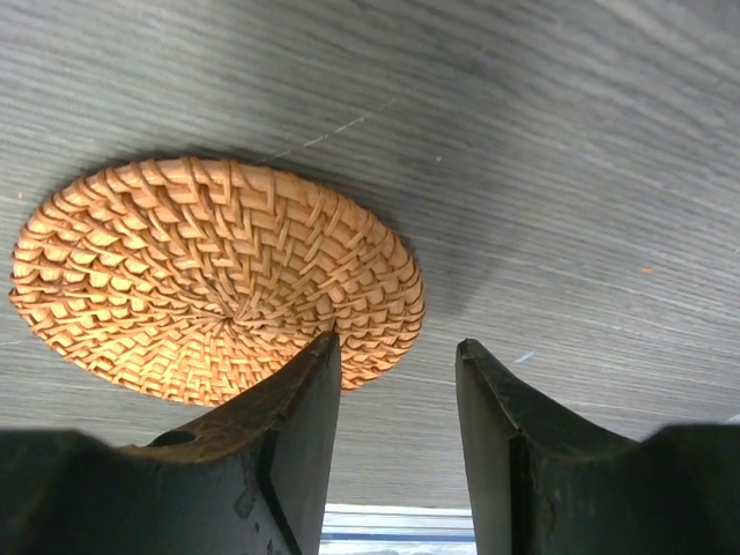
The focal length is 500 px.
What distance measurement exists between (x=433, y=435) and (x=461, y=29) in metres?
0.184

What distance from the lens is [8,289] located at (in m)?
0.138

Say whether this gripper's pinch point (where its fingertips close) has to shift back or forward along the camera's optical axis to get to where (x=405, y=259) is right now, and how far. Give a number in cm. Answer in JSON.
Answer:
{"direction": "back", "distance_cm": 2.2}

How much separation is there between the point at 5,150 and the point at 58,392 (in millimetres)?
107

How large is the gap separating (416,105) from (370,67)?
0.012 meters

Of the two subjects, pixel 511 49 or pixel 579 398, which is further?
pixel 579 398

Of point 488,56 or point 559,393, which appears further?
point 559,393

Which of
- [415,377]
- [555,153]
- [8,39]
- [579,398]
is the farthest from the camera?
[579,398]

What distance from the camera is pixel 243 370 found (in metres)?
0.162

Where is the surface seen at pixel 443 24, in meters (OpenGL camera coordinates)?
(0.013, 0.044, -0.087)

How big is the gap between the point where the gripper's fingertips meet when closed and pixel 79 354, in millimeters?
92

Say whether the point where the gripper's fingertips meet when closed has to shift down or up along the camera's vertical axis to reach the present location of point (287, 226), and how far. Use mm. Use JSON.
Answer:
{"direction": "up", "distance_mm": 32}

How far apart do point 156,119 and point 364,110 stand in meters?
0.040

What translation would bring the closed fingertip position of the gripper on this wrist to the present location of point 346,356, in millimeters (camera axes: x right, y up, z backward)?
(-15, -5, -9)

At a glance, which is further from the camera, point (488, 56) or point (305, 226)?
point (305, 226)

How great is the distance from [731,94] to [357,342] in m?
0.111

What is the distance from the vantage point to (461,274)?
14.0 centimetres

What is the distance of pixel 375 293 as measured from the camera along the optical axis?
135 mm

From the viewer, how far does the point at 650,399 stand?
21.3 cm

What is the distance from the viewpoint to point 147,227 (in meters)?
0.116

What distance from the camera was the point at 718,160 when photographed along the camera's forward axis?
0.112 metres

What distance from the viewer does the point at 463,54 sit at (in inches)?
3.60

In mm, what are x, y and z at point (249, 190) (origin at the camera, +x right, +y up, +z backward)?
(-26, 19, -110)

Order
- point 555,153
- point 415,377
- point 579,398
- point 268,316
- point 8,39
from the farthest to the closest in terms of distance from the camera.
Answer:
point 579,398 → point 415,377 → point 268,316 → point 555,153 → point 8,39

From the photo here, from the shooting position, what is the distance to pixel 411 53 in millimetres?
91

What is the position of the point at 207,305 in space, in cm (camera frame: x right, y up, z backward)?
(-4.3, -0.8, -13.8)

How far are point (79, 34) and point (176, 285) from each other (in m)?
0.059
